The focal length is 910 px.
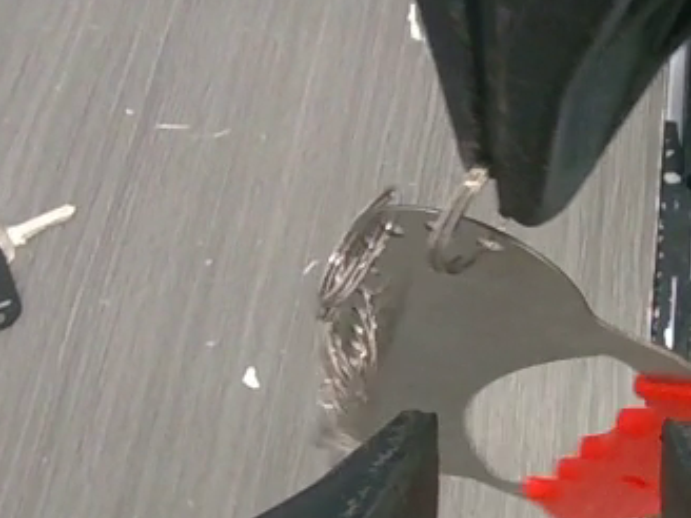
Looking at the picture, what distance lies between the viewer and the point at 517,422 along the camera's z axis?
0.428 m

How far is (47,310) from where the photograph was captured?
482mm

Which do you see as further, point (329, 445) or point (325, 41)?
point (325, 41)

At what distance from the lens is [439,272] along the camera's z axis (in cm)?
14.6

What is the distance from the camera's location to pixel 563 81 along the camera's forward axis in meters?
0.093

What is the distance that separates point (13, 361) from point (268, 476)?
134mm

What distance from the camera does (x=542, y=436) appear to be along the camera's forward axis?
423 mm

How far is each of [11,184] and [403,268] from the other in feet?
1.351

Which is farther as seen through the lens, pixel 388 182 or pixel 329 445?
pixel 388 182

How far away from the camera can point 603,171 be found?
0.488 meters

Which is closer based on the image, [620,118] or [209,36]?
[620,118]

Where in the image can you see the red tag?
(633, 453)

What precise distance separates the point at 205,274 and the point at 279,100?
11.2cm

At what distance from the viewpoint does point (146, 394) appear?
45.6cm

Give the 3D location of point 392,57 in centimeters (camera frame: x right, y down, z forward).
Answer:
(3.0, -11.5, 53.7)

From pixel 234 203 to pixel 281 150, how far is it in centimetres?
3.9

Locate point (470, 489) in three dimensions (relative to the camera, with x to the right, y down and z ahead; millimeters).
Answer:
(58, 107, 417)

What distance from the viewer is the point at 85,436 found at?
450 millimetres
